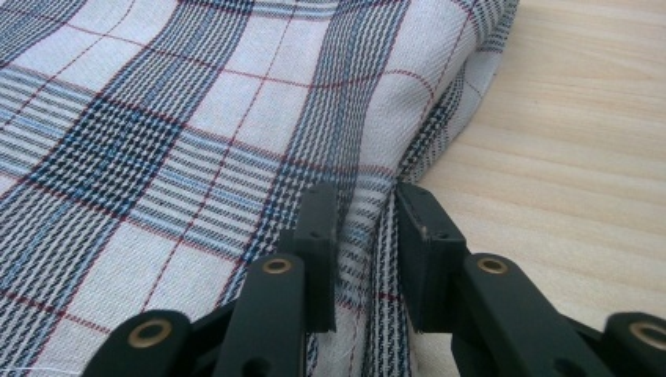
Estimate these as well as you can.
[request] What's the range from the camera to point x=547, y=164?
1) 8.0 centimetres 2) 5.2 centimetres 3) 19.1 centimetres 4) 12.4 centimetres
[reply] 4
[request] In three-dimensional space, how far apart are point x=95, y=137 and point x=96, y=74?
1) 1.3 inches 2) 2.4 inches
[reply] 1
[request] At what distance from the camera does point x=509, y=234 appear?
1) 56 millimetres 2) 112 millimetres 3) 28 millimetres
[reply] 2
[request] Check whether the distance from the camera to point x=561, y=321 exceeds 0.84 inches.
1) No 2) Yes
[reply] 2
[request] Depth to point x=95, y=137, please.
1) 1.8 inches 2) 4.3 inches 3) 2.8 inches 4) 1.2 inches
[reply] 2
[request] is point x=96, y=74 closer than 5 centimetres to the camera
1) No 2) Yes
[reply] 1
